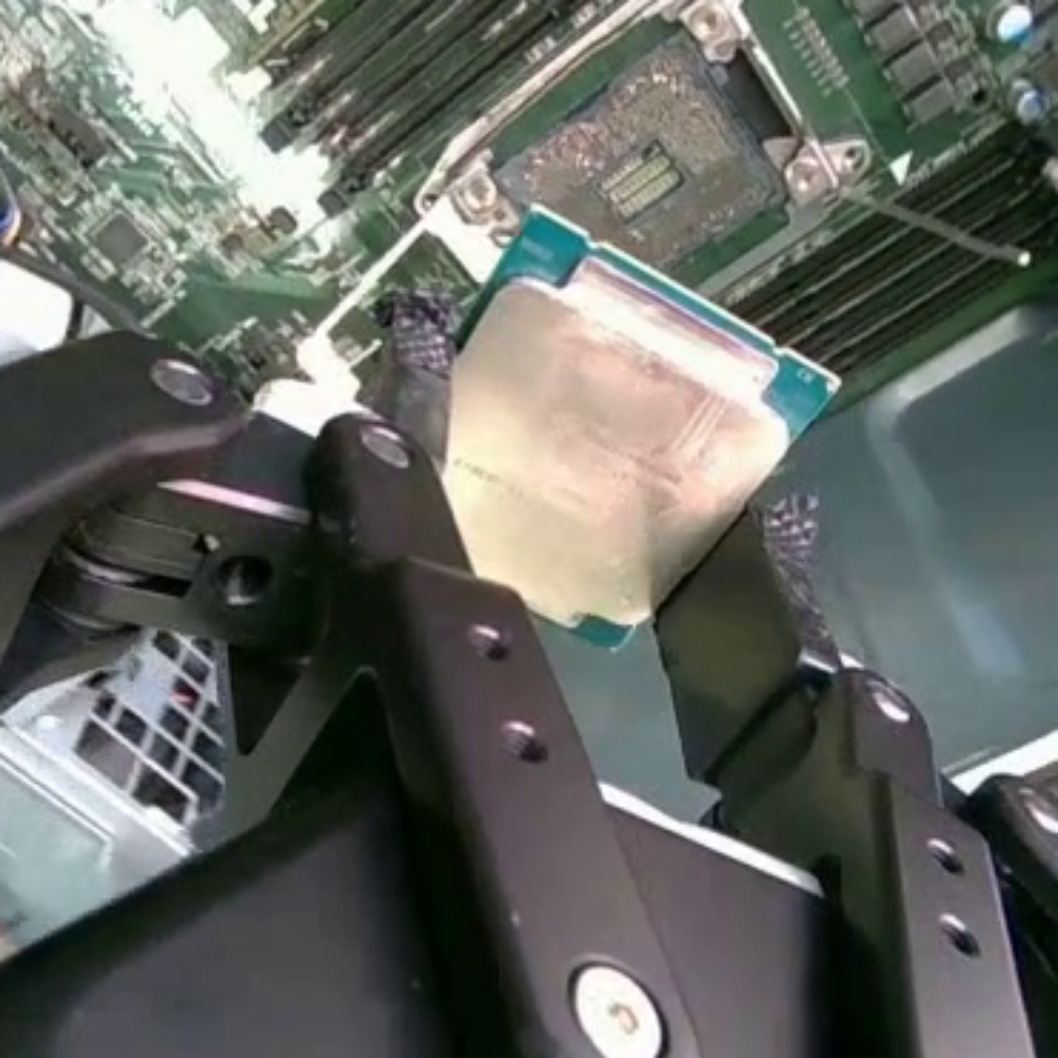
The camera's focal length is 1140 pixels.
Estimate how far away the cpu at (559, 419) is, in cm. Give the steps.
True size: about 4.1 cm
Edges: (455, 358), (728, 519)
Size in the image = sqrt((728 - 455)^2 + (519 - 358)^2) = 317 px
Depth = focal length * true size / size in the image = 1140 * 4.1 / 317 = 14.7 cm
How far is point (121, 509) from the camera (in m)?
0.097
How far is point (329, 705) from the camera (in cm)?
9.1
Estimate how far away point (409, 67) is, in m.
0.277
